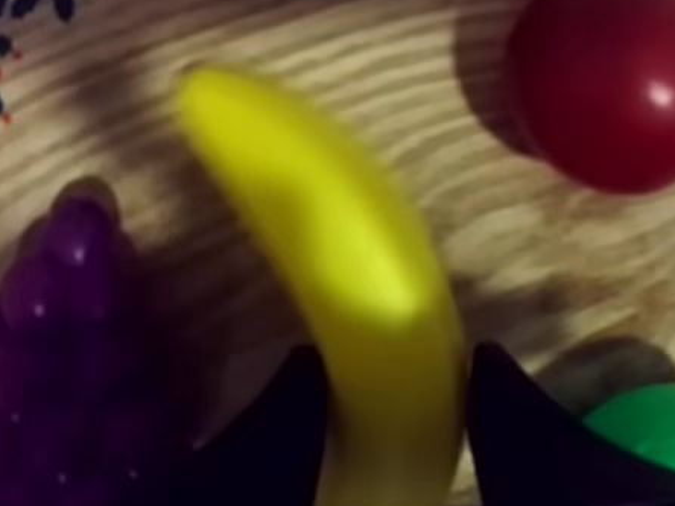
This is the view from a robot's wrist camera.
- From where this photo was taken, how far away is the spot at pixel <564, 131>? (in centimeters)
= 10.6
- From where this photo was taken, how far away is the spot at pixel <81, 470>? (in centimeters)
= 10.8
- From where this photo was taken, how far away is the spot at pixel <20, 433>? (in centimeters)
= 10.7
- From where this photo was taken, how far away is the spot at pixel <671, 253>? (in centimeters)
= 15.5
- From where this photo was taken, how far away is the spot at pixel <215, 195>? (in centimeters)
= 13.9
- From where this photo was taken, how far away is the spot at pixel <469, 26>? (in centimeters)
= 13.2
